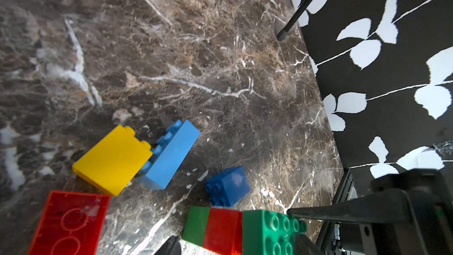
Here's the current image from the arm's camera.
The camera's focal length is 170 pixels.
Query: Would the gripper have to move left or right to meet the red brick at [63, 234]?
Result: Should be left.
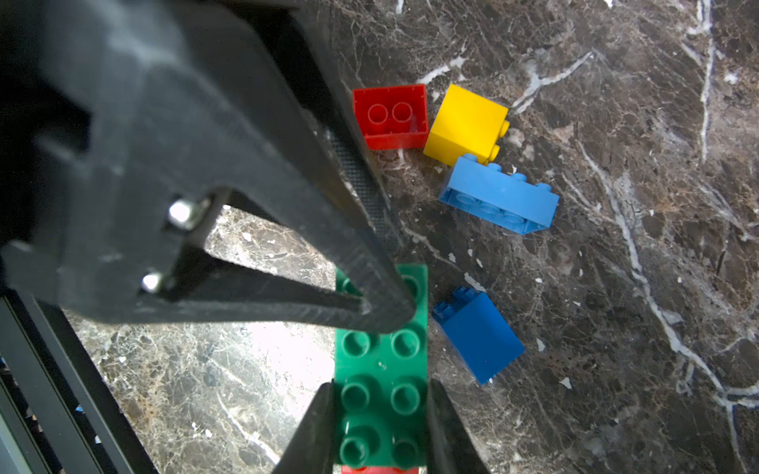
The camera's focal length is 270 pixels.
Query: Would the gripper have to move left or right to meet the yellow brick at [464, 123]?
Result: Should be right.
